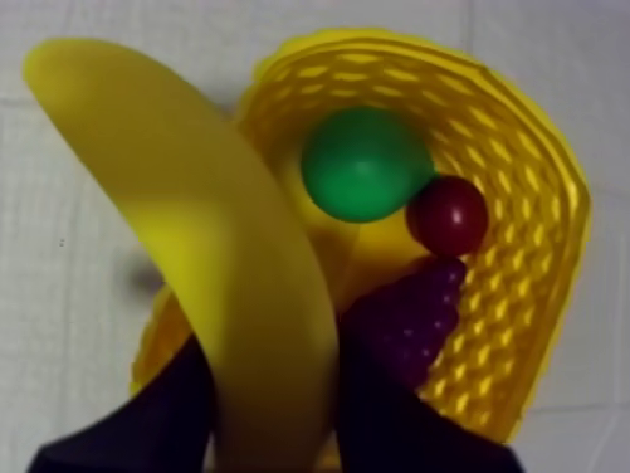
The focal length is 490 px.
For this image, determine the depth of the spot at pixel (113, 284). -> 273 millimetres or so.
For this image, determine the depth of the green pear @ (365, 164). -> 240 millimetres or so.
For this image, determine the depth of the small red fruit @ (448, 214). -> 264 millimetres or so.
For this image, determine the depth of the spot at pixel (572, 318). -> 327 millimetres or so.
